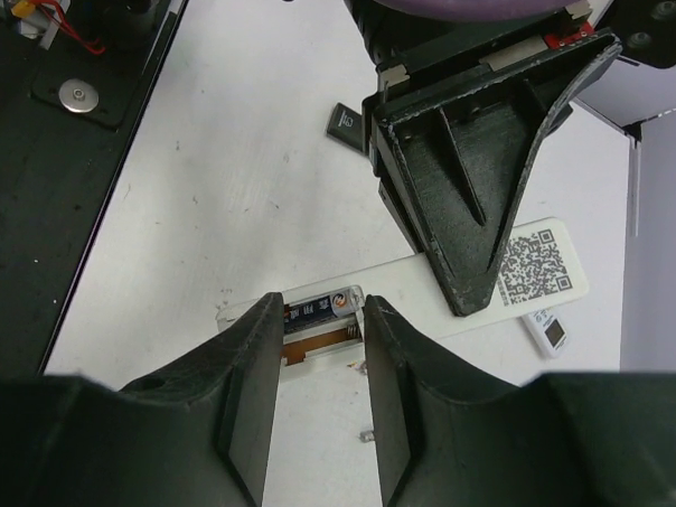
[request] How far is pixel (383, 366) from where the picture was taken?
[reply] Looks like 9.9 centimetres.
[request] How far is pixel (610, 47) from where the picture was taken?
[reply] Looks like 16.7 centimetres.
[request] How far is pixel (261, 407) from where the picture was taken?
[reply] Looks like 10.0 centimetres.
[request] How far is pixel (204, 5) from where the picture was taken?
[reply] Looks like 43.8 centimetres.
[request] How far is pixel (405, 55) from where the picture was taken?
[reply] Looks like 16.7 centimetres.
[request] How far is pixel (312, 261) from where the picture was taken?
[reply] Looks like 44.6 centimetres.
